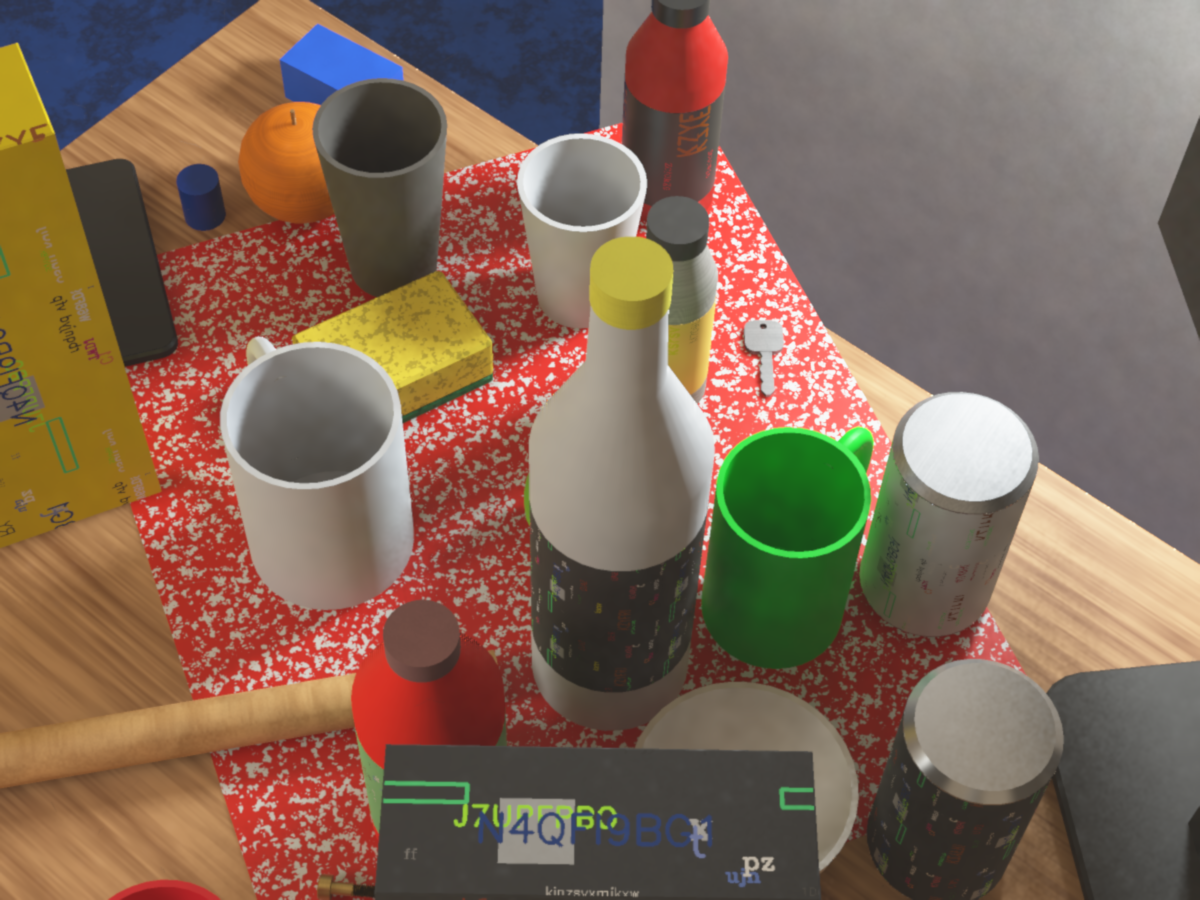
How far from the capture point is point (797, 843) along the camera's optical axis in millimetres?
700

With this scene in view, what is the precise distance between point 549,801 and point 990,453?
29.4 cm

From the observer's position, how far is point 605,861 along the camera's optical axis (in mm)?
695

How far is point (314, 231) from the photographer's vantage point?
1.112 m

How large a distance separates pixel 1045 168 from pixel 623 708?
637 mm

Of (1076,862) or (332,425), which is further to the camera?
(332,425)

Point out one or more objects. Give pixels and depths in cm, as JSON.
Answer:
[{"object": "cup", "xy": [579, 198], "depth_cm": 106.3}, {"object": "key", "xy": [764, 348], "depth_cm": 106.9}]

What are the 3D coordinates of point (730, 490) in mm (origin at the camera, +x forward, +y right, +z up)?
(932, 61, -19)

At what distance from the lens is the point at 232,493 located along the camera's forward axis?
1.014 m

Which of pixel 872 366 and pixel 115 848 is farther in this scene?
pixel 872 366

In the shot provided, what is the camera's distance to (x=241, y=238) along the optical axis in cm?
110.8

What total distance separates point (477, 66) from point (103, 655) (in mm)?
1240

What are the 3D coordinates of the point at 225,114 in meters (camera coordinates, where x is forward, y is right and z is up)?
(1.161, -0.219, 0.196)

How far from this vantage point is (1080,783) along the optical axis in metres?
0.924

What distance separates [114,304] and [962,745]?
1.720 feet

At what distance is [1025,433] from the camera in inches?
35.33

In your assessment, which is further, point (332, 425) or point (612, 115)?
point (612, 115)

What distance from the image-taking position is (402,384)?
3.325 ft
